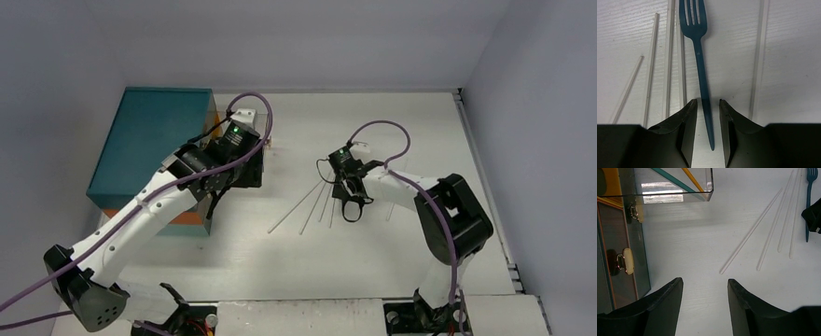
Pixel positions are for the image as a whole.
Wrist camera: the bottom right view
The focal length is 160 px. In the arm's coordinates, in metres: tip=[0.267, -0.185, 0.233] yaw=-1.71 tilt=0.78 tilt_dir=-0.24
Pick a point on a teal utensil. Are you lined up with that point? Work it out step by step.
Teal utensil: at (669, 176)
Going straight down, the gripper lands at: (699, 260)
Error right in the image ≈ -0.050 m
Error up in the image ≈ 0.139 m
Image right, in the arm's axes = (cos(yaw), sin(yaw)) = (cos(-1.71), sin(-1.71)) = (-0.139, -0.990)
Image up, in the arm's axes = (-sin(yaw), cos(yaw)) = (0.990, -0.139)
Move = error right × image right + error up × image up = -0.050 × (-0.139, -0.990) + 0.139 × (0.990, -0.139) = (0.145, 0.030) m
Target = tip + move = (0.267, -0.185) + (0.145, 0.030) = (0.412, -0.155) m
Length of the move = √(0.145² + 0.030²) = 0.148 m
Lined up (within 0.02 m)? 0.148 ≥ 0.02, so no
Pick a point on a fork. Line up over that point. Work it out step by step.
Fork: at (810, 186)
Going straight down, the gripper lands at: (699, 260)
Error right in the image ≈ 0.244 m
Error up in the image ≈ 0.166 m
Image right, in the arm's axes = (cos(yaw), sin(yaw)) = (cos(-1.71), sin(-1.71)) = (-0.139, -0.990)
Image up, in the arm's axes = (-sin(yaw), cos(yaw)) = (0.990, -0.139)
Move = error right × image right + error up × image up = 0.244 × (-0.139, -0.990) + 0.166 × (0.990, -0.139) = (0.130, -0.265) m
Target = tip + move = (0.267, -0.185) + (0.130, -0.265) = (0.397, -0.450) m
Length of the move = √(0.130² + (-0.265)²) = 0.295 m
Lined up before the move (within 0.02 m)? 0.295 ≥ 0.02, so no
